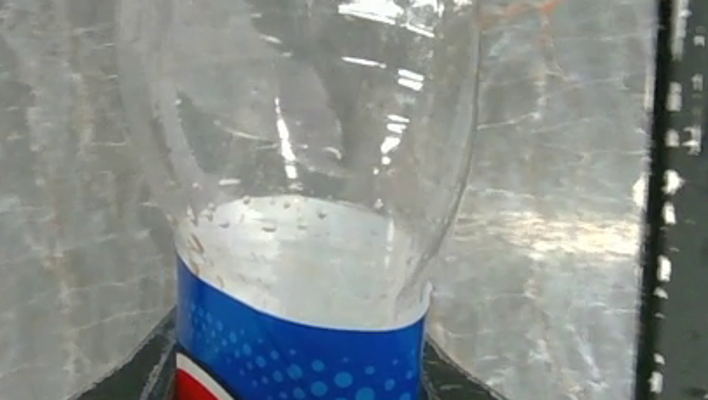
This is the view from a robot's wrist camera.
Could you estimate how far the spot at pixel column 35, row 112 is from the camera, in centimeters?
31.7
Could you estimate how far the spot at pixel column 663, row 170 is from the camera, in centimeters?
29.3
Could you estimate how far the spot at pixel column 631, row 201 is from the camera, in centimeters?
29.1
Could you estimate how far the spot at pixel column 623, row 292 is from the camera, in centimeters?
28.3
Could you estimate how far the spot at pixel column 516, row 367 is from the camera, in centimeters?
27.9
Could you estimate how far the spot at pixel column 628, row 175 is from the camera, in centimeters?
29.3
